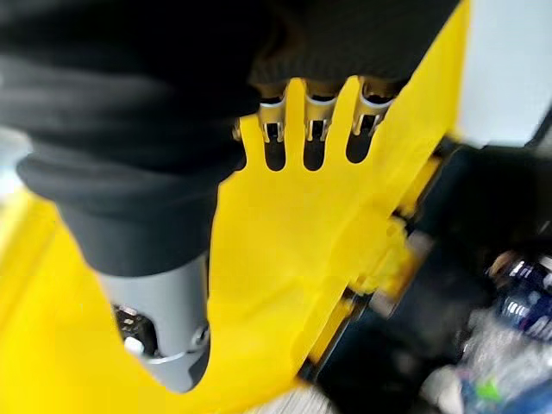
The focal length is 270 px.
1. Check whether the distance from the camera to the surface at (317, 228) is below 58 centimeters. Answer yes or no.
Yes.
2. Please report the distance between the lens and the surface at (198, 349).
8 centimeters.
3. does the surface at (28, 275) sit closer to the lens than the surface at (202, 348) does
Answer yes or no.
No.
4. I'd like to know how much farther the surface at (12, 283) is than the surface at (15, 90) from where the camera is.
8 centimeters.
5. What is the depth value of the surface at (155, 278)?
6 centimeters.
